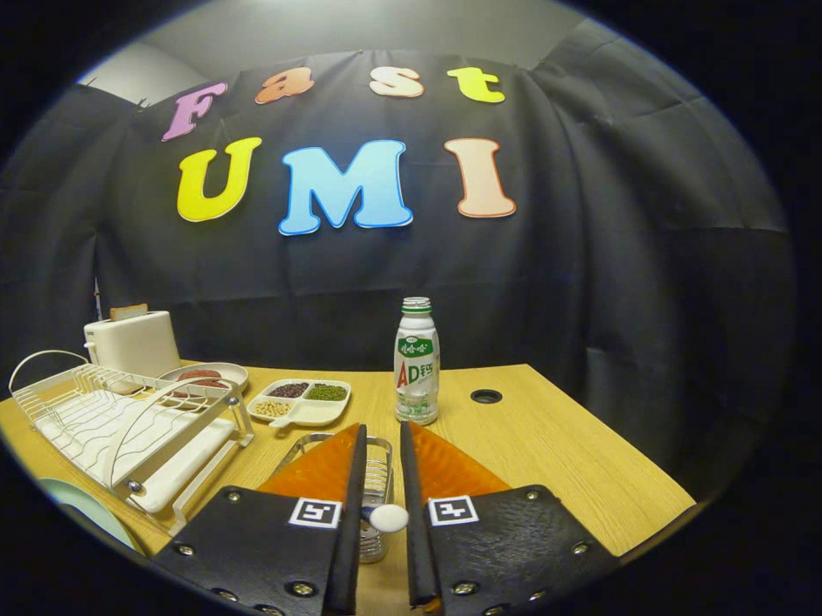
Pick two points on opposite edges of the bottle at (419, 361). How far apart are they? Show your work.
Real size ≈ 5.9 cm
Edge pixels: (393, 361), (439, 361)
Size in the image = 439 - 393 = 46 px
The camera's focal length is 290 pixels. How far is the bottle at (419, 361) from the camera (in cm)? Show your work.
Distance = focal length · real size / size in the image = 290 · 5.9 / 46 = 37.2 cm
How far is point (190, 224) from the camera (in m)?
0.669
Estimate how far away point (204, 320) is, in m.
0.698
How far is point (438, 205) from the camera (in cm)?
67.6
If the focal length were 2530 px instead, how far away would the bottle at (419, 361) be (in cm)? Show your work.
Distance = focal length · real size / size in the image = 2530 · 5.9 / 46 = 324.5 cm
